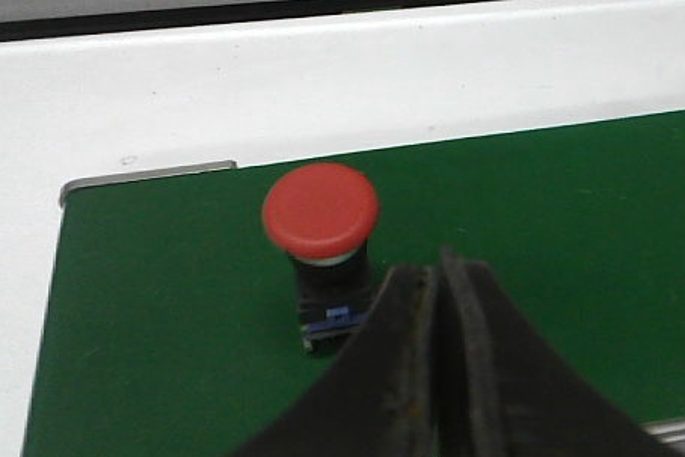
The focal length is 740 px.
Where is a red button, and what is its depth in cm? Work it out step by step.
Pixel: (320, 210)
Opposite edges: (263, 211), (377, 211)
Size in pixels = 377 - 263 = 114 px
Physical size ≈ 3.7 cm
Depth = focal length * physical size / size in pixels = 740 * 3.7 / 114 = 24.0 cm
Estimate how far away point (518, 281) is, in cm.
31.3
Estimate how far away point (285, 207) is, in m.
0.236
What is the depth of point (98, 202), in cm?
33.6
